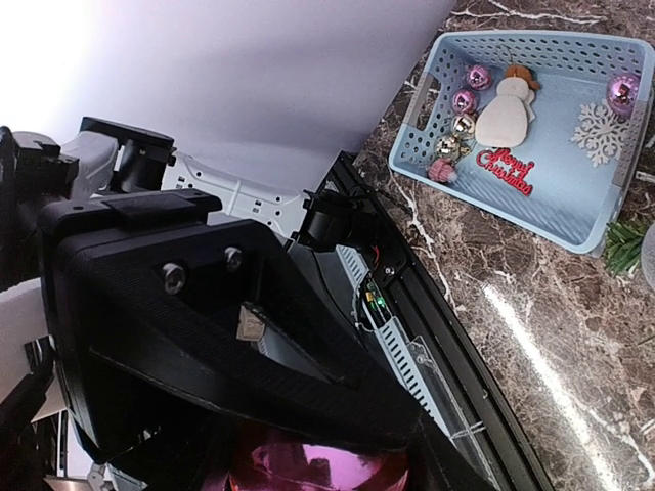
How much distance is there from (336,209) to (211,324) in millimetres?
414

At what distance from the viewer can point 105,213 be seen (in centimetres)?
8.2

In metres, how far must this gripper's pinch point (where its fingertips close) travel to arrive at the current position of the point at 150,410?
0.055

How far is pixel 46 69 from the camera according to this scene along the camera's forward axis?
40.9cm

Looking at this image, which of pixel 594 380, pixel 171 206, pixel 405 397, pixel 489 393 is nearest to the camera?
pixel 405 397

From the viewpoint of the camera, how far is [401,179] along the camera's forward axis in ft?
1.786

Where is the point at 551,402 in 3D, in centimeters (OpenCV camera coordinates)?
(24.0, 16.1, 28.1)

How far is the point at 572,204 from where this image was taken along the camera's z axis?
0.994 ft

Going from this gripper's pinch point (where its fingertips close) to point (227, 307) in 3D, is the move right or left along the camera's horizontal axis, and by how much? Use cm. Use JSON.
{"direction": "left", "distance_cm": 2.7}

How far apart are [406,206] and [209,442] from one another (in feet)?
1.624

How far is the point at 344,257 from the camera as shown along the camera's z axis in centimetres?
63.0

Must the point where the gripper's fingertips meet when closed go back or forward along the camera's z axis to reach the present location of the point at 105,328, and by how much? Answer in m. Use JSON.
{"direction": "back", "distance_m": 0.028}

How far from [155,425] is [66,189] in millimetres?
153

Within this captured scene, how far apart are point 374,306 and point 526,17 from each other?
501 mm

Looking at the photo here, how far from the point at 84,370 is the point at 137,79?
0.568 meters

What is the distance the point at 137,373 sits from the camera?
6.7 cm

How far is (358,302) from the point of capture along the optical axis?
1.882ft

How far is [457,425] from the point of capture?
0.367 meters

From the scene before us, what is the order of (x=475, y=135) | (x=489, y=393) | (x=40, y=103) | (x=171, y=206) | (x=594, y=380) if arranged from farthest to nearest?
(x=40, y=103) > (x=475, y=135) > (x=489, y=393) > (x=594, y=380) > (x=171, y=206)

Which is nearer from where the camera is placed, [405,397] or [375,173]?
[405,397]

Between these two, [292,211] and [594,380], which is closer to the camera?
[594,380]

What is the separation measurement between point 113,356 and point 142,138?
38.4 cm

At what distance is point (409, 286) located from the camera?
486 mm

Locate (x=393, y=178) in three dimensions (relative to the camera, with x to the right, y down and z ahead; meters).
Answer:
(0.124, -0.112, 0.562)

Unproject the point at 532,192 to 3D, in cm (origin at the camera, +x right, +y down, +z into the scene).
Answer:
(24.6, -6.1, 34.7)

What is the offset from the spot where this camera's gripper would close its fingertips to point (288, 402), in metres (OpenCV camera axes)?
(-0.006, -0.021, -0.029)
